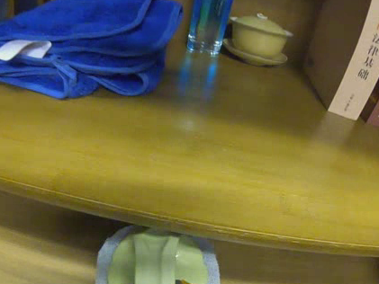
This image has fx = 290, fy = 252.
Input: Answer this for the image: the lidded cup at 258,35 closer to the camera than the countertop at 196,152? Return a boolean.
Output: false
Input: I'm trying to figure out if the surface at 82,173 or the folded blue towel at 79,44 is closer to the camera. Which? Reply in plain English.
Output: From the camera's viewpoint, the closer of the surface at 82,173 and the folded blue towel at 79,44 is the surface at 82,173.
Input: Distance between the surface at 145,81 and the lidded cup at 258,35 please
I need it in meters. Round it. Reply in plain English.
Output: The 3D distance between the surface at 145,81 and the lidded cup at 258,35 comes to 0.19 m.
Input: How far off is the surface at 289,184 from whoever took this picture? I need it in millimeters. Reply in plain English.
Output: The estimated depth of the surface at 289,184 from the camera is 182 mm.
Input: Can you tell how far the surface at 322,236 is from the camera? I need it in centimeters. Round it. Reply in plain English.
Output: From where the picture was taken, the surface at 322,236 is about 15 cm away.
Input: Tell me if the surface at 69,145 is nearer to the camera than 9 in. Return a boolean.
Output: true
